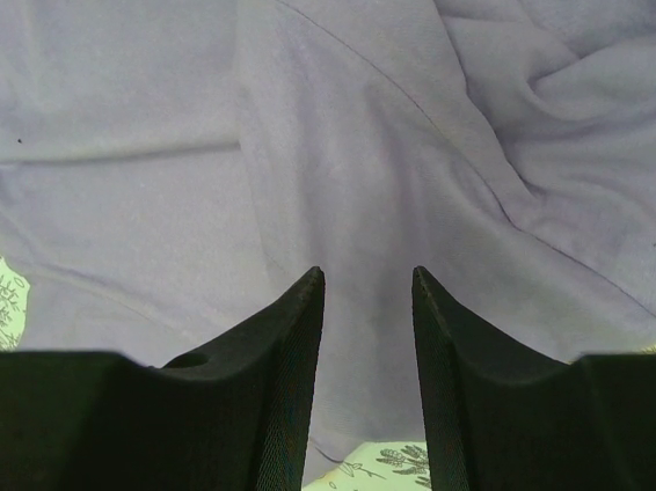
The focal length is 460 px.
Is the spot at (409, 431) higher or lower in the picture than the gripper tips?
Lower
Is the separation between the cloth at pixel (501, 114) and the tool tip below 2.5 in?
No
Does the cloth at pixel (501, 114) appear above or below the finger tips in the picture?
Above
